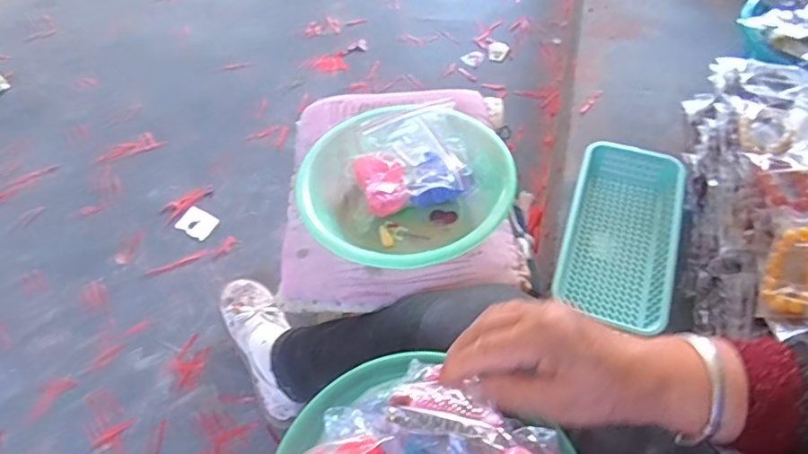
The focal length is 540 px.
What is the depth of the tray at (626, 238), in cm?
69.6
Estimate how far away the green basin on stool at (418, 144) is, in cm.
63.2
